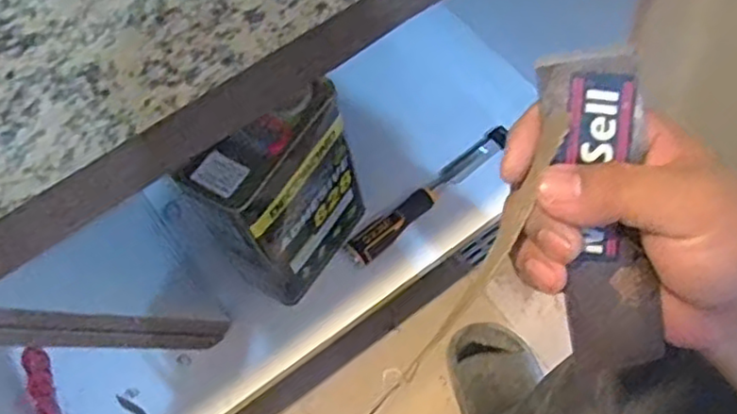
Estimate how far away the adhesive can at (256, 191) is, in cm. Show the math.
Opposite edges: (185, 193), (335, 88)
Physical span ≈ 20.1 cm
Apparent span = √((335 − 185)² + (193 − 88)²) = 183 px
Focal length ≈ 680 px
Distance = focal length × physical span ÷ apparent span = 680 × 20.1 ÷ 183 = 74.7 cm
